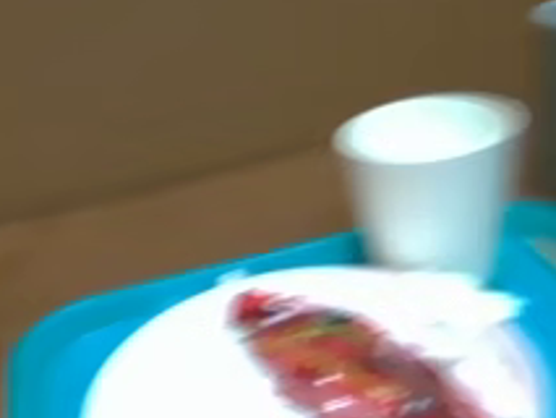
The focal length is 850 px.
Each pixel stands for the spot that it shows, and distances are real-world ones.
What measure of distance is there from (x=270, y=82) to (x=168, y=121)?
0.077 meters

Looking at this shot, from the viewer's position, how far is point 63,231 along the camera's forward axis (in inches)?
22.89

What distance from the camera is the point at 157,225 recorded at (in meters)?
0.570

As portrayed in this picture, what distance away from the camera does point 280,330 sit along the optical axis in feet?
1.181

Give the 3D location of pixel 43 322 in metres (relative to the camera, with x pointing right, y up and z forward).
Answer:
(-0.128, -0.062, 0.447)

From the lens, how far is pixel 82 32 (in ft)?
1.854

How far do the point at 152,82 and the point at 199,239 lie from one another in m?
0.123

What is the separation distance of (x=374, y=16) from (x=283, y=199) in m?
0.146

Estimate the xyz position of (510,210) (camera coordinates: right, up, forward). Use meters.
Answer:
(0.123, -0.001, 0.498)

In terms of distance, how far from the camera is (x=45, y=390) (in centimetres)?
41.6

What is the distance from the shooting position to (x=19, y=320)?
1.590 ft

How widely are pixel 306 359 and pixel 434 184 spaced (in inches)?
4.06

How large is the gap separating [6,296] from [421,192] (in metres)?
0.263

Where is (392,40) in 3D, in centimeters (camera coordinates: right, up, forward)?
(7.6, 11.8, 62.5)

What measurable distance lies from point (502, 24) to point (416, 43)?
2.46 inches

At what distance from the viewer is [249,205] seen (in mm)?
578

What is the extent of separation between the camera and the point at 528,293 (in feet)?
1.452

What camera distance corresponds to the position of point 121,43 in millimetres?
575
